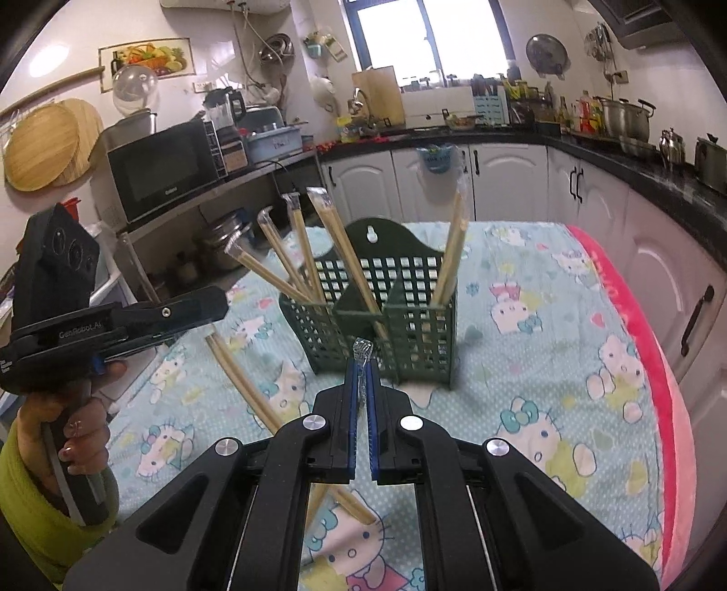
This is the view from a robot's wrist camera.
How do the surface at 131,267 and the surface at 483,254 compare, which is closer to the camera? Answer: the surface at 483,254
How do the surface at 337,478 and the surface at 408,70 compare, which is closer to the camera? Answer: the surface at 337,478
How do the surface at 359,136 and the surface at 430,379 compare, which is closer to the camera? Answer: the surface at 430,379
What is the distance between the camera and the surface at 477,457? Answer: about 68 millimeters
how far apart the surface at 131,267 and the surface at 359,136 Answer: about 1661 millimeters
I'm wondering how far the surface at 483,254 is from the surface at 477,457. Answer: about 456 millimeters
